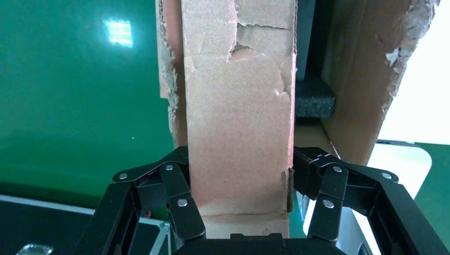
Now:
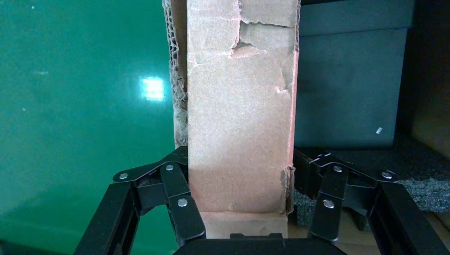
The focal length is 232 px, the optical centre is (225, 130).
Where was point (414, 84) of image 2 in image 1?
[321, 41]
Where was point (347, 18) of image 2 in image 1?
out of view
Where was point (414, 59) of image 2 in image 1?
[322, 23]
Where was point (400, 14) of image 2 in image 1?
out of view
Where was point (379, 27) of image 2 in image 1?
out of view
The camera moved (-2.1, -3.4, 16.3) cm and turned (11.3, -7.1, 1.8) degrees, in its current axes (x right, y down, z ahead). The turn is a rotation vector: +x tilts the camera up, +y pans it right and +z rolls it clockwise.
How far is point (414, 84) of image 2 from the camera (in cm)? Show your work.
In image 1: (321, 41)
Lens distortion: small
With the camera's turn undone = (321, 41) rotated by (-11.3, 7.1, -1.8) degrees = (348, 83)
Disparity in x = 348 − 414 = -66 px
Pixels from centre = 348 − 225 = 123 px
Depth = (focal length × move right − pixels from centre × move ahead) / disparity = (232 × (-2.1) − 123 × 16.3) / (-66) = (-487.2 − 2004.9) / (-66) = -2492.1 / (-66) = 37.8 cm
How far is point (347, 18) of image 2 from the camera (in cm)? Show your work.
In image 1: out of view, so can't triangulate
Depth by eye ≈ 31.6 cm
